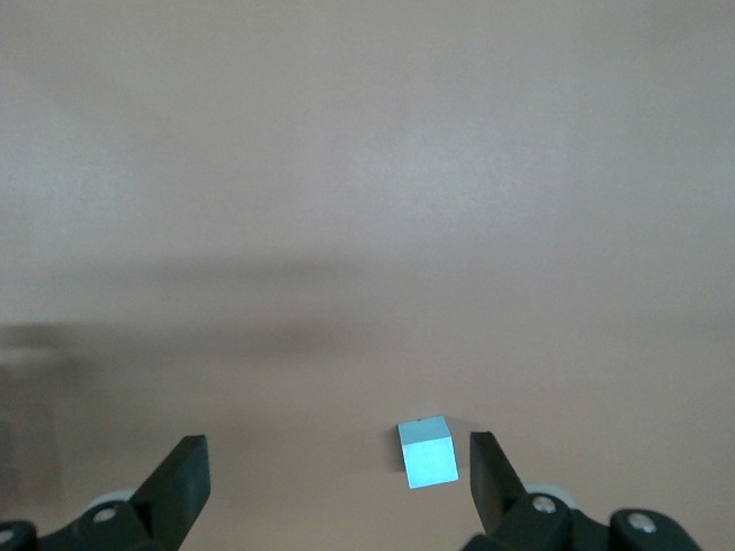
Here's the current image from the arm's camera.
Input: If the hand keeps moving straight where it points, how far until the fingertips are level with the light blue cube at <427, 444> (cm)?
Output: 35.6 centimetres
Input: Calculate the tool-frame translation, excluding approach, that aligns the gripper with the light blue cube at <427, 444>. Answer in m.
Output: right by 0.084 metres, down by 0.187 metres
